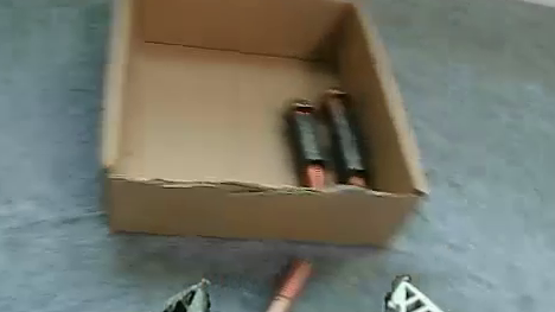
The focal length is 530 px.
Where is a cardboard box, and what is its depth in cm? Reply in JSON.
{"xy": [209, 62], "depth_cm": 34.9}
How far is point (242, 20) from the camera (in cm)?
34.2
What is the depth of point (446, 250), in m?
0.297
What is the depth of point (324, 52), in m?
0.365
